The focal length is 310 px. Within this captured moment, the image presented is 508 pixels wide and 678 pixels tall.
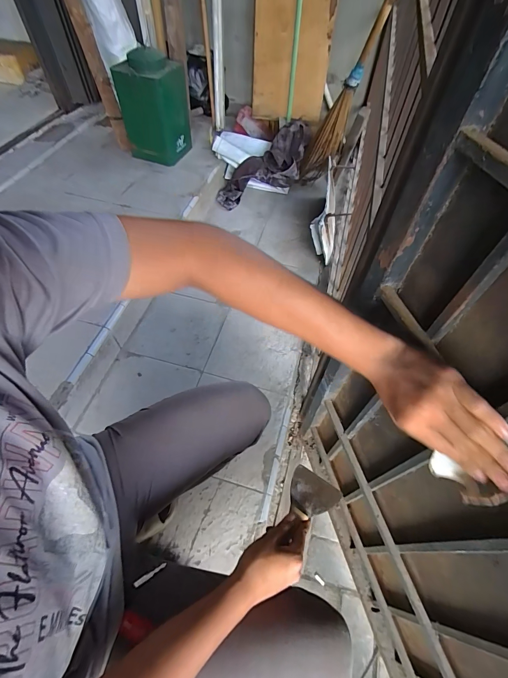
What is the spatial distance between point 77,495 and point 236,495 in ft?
1.98

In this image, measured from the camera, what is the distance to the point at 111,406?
97.8cm

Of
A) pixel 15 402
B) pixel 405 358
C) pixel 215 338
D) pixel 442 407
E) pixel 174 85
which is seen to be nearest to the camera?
pixel 15 402

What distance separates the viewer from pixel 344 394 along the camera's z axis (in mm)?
728

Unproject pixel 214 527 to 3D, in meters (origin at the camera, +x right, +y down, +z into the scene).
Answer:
(-0.101, 0.481, 0.802)

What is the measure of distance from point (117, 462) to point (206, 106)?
175.7 centimetres

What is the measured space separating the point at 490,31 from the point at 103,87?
4.988ft

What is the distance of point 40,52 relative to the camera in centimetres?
146.3

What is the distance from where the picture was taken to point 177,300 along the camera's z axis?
1.18m

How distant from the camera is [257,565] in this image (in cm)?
44.3

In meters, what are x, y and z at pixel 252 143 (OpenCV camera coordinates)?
(-0.009, -0.952, 1.528)

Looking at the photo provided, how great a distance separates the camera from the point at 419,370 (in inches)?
13.48

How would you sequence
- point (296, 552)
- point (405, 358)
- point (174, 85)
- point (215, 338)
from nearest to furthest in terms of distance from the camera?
1. point (405, 358)
2. point (296, 552)
3. point (215, 338)
4. point (174, 85)

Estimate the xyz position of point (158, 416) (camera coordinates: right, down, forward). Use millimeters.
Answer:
(-190, 152, 620)

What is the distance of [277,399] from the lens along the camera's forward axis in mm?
1002

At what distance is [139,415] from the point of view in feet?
2.04

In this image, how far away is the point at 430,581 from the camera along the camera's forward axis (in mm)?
538

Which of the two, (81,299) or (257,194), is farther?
(257,194)

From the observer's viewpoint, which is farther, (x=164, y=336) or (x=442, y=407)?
(x=164, y=336)

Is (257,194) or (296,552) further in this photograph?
(257,194)

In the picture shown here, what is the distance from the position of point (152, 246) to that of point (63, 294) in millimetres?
100

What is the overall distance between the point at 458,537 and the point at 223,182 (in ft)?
5.11

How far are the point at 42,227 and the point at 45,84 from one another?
1.95m
